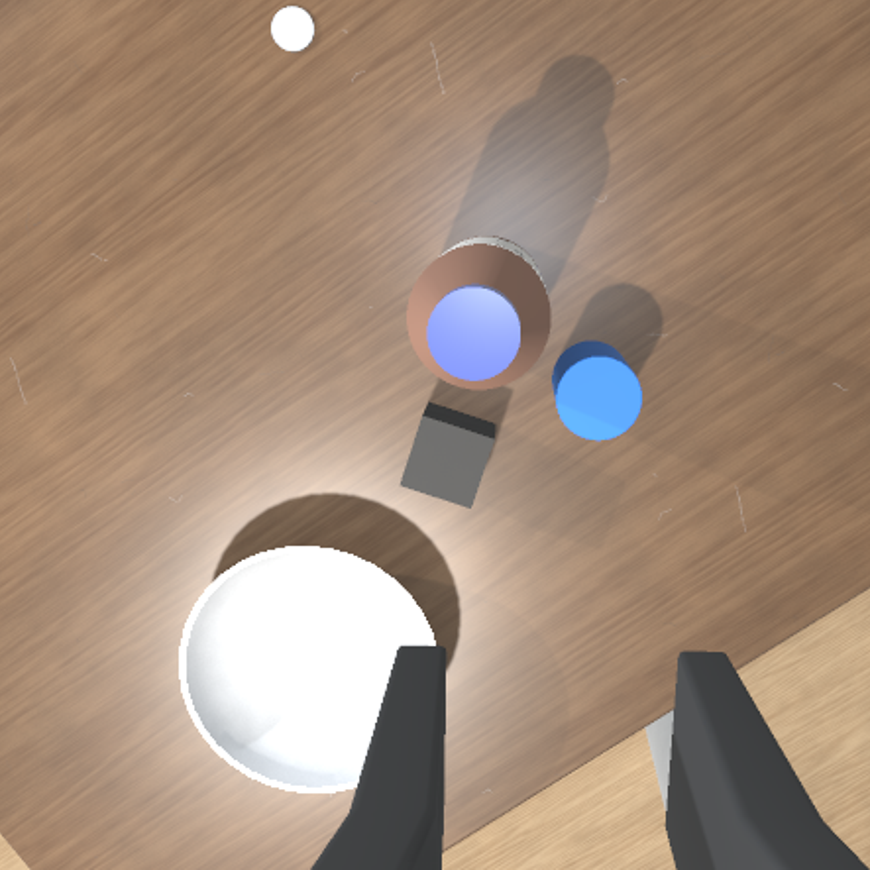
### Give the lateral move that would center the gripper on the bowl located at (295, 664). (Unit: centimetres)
9.8 centimeters left.

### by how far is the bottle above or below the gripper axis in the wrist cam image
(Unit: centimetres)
0.4 centimeters up.

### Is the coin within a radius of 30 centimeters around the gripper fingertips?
No.

